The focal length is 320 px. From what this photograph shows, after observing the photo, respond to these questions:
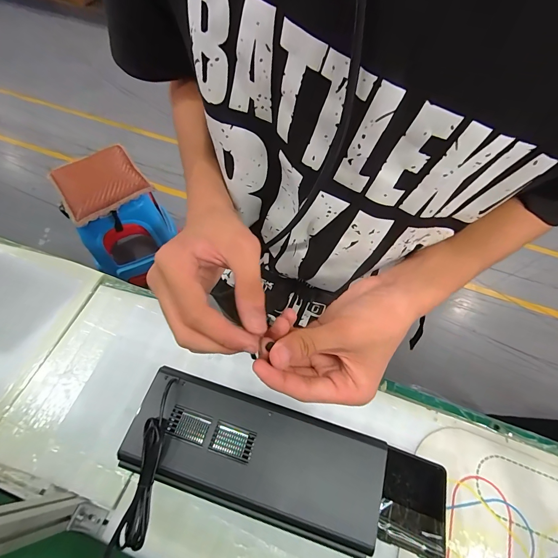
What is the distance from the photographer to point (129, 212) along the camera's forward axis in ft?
4.022

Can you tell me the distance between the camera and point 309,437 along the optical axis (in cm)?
45.3

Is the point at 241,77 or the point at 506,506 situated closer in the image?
the point at 241,77

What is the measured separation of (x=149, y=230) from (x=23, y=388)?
0.823 m

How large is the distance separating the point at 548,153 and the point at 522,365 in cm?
192.8

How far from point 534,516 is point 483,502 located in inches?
3.53

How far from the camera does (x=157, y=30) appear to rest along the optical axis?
280 millimetres

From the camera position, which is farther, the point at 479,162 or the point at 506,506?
the point at 506,506

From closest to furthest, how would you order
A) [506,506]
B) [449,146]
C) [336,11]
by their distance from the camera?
[336,11] → [449,146] → [506,506]

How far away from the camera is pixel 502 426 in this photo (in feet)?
2.130

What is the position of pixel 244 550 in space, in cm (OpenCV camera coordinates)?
(-5.7, 45.2, 52.7)

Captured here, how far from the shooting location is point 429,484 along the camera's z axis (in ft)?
1.842

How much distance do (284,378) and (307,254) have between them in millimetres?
121

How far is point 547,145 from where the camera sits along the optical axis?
0.190 meters

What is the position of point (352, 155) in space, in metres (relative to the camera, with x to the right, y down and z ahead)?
(0.050, -0.083, 0.213)

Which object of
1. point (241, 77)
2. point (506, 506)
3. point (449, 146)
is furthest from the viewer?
point (506, 506)

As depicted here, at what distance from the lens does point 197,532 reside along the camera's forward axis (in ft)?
1.761

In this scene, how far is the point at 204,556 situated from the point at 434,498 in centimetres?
39.6

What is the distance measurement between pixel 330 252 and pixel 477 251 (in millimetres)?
132

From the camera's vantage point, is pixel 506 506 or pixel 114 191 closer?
pixel 506 506

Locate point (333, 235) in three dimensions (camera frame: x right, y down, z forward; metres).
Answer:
(0.045, -0.036, 0.262)

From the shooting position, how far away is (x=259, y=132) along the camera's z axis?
0.250 metres

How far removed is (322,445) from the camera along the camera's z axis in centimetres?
44.6
